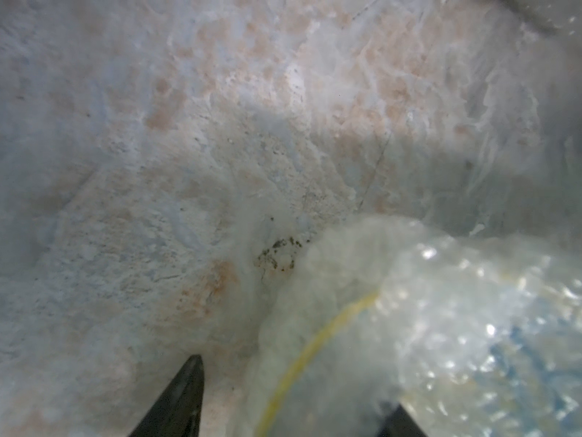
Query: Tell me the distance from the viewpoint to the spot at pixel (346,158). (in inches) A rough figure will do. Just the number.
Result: 4
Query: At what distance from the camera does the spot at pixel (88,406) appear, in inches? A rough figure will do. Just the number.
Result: 3
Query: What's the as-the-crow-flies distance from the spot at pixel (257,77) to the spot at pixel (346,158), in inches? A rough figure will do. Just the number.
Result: 2
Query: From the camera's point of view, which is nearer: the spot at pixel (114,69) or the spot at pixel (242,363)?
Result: spot at pixel (114,69)
